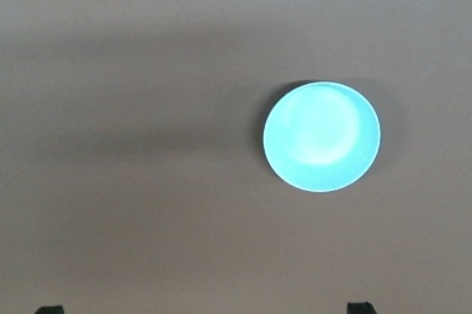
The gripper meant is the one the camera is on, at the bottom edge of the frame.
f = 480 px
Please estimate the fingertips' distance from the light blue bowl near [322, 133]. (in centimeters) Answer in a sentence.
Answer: It's 39.2 cm.
